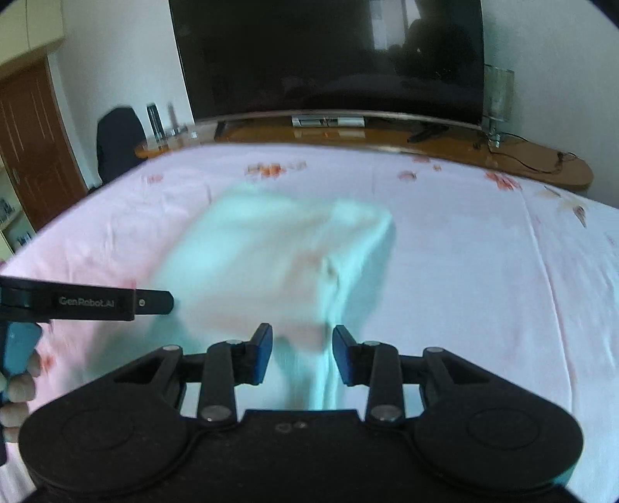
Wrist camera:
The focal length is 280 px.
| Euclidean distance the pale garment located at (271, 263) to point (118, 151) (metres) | 2.250 |
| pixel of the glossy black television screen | (329, 54) |
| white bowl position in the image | No white bowl in this image. |
